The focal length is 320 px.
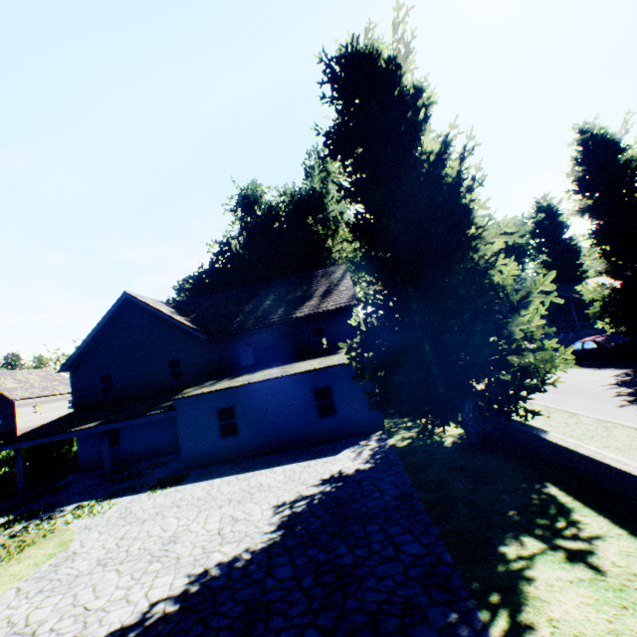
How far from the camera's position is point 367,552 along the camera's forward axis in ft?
19.9

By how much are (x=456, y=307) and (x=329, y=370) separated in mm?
7695

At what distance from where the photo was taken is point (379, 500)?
26.6ft

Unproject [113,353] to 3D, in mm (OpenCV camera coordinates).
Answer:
(-14259, 2463, 22203)

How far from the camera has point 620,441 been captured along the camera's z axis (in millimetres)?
8273

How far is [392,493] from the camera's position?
27.3 ft

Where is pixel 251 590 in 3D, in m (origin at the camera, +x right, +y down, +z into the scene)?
(-1.20, 4.87, 5.70)

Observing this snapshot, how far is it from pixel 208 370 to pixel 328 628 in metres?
18.6

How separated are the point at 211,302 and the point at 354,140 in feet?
60.8

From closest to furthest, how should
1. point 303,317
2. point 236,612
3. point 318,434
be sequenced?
1. point 236,612
2. point 318,434
3. point 303,317

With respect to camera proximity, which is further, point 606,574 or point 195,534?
point 195,534

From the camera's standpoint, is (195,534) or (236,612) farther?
(195,534)

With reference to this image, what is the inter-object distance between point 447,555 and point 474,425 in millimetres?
5760

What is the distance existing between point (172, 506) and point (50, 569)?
3.31 m

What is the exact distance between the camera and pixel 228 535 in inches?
311

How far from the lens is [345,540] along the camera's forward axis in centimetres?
662

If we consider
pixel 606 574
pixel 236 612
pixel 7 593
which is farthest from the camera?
pixel 7 593

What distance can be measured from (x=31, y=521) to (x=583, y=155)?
3621cm

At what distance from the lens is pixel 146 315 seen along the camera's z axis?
22328 millimetres

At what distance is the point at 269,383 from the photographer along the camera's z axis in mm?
15969

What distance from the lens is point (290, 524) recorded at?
7.85m

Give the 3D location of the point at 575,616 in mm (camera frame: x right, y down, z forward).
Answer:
(3187, 3693, 3945)
